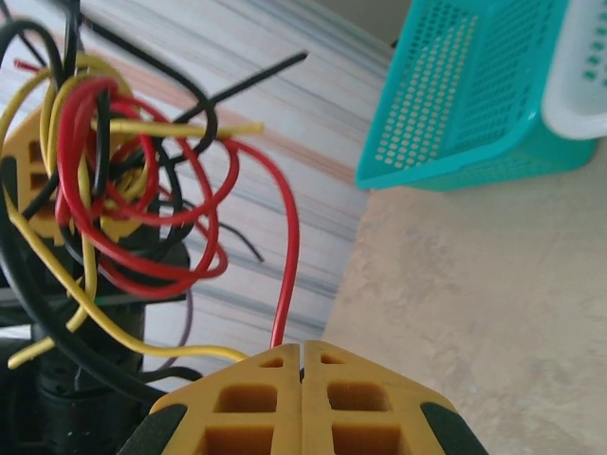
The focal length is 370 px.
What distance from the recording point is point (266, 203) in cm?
69.1

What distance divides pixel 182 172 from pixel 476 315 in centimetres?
50.4

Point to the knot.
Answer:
[123, 190]

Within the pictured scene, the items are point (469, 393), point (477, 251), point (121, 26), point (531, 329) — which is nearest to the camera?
point (531, 329)

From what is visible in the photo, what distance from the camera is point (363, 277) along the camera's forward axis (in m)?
0.592

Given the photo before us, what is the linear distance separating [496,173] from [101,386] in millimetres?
361

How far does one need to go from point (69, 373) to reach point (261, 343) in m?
0.512

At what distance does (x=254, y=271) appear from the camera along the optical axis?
0.682 meters

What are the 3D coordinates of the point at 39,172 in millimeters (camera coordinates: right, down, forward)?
(-108, -21, 152)

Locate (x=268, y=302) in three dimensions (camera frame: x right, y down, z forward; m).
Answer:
(-0.060, 0.143, 0.689)

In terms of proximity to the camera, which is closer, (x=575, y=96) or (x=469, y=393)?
(x=575, y=96)

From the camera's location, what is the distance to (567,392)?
26.4 cm

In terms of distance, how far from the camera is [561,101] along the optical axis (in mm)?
228

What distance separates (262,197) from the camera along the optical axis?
2.259 feet

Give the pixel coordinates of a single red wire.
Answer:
(289,256)

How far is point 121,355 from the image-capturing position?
197 mm

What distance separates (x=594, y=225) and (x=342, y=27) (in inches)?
22.84

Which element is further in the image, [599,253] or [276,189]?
[276,189]

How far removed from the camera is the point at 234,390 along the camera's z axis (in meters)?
0.072
